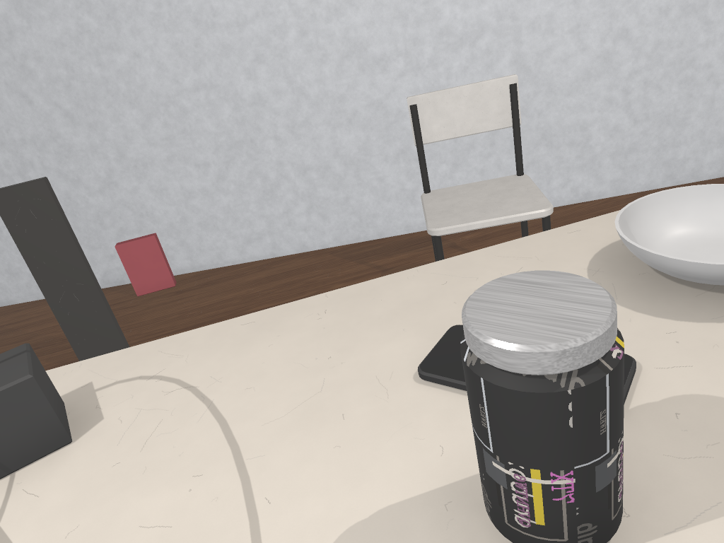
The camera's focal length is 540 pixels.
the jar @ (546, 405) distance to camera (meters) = 0.22
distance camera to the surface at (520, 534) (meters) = 0.27
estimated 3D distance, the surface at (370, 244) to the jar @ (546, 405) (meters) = 2.82
